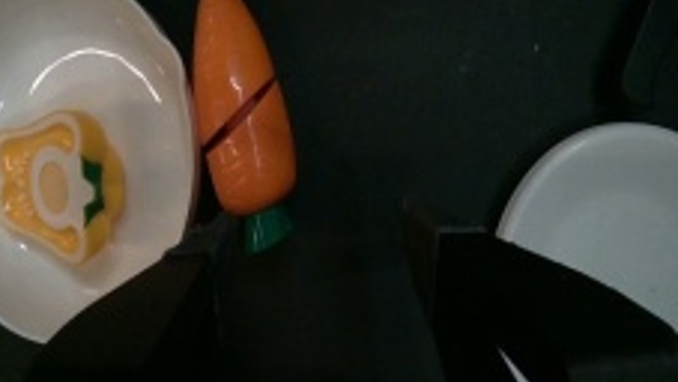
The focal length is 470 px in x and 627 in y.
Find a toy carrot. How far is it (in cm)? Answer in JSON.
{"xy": [243, 123], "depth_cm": 17.7}
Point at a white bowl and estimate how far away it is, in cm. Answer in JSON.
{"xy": [46, 40], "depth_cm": 20.9}
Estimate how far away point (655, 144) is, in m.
0.184
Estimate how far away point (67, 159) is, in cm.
19.1
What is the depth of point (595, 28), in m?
0.199
